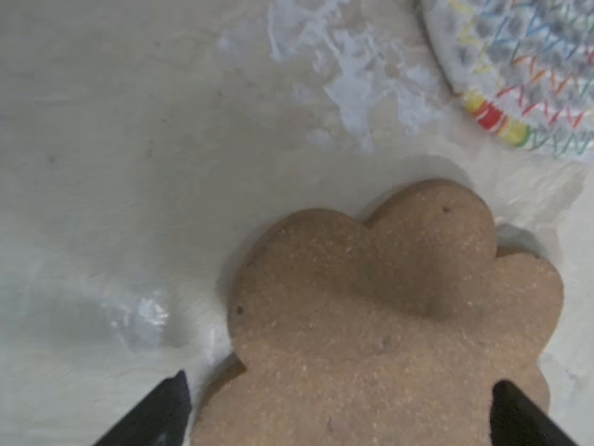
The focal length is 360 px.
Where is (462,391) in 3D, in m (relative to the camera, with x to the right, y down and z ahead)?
(0.056, 0.053, 0.119)

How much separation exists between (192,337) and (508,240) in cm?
10.5

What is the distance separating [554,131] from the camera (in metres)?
0.096

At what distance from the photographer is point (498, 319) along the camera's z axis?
11.2cm

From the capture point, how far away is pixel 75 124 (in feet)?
0.322

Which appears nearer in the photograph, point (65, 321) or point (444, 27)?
point (444, 27)

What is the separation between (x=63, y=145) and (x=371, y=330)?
98 mm

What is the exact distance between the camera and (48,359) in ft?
0.379

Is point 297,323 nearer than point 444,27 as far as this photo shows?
No

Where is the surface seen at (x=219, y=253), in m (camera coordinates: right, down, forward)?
(-0.022, 0.008, 0.109)

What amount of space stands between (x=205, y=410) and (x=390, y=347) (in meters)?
0.059

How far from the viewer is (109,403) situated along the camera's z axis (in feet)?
0.395

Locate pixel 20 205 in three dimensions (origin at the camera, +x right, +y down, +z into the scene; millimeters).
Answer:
(-72, -5, 103)

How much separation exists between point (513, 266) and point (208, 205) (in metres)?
0.095

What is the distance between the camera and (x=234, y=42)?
0.307 feet

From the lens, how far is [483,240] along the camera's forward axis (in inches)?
4.10

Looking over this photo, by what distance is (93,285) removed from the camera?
0.110m

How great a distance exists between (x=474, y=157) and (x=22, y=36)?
0.406ft

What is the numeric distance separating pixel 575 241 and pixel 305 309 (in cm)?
9.4

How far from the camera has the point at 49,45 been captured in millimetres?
93

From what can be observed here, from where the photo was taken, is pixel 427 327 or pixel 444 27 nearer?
pixel 444 27
